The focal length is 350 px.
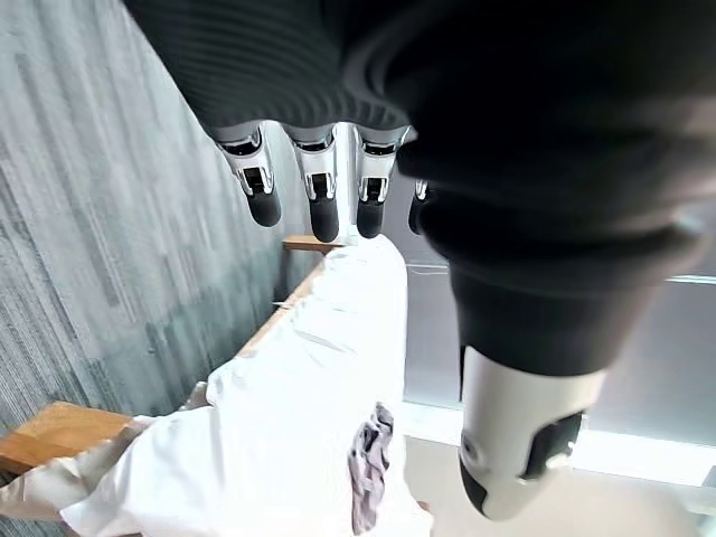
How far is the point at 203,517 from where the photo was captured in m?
0.379

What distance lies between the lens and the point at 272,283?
1189mm

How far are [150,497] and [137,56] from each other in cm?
75.1

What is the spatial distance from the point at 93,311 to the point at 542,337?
0.754m

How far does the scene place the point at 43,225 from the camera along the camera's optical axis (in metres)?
0.533

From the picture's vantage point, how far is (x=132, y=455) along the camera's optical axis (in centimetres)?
41.3

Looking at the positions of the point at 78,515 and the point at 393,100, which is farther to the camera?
the point at 78,515

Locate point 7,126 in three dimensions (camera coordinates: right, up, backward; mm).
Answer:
(-498, 225, -478)

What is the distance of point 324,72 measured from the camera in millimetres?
70

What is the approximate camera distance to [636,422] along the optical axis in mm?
1639

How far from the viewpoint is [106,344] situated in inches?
25.38

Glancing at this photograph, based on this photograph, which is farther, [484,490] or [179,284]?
[179,284]

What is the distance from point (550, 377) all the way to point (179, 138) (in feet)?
2.973

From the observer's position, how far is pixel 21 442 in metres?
0.488

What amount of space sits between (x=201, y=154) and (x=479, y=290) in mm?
934

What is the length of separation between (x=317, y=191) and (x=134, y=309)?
0.689 meters

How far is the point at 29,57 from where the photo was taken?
493 mm

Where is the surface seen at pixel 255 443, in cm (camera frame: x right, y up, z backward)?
(-14.0, -19.9, -44.8)

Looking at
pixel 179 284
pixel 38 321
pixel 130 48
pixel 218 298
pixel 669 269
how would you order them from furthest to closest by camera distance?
pixel 218 298 > pixel 179 284 > pixel 130 48 > pixel 38 321 > pixel 669 269

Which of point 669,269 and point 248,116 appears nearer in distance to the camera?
point 669,269

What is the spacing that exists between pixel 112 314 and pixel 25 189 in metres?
0.243

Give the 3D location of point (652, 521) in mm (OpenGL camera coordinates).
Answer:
(1337, -1086, -1600)

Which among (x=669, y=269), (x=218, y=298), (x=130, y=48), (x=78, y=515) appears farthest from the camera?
(x=218, y=298)
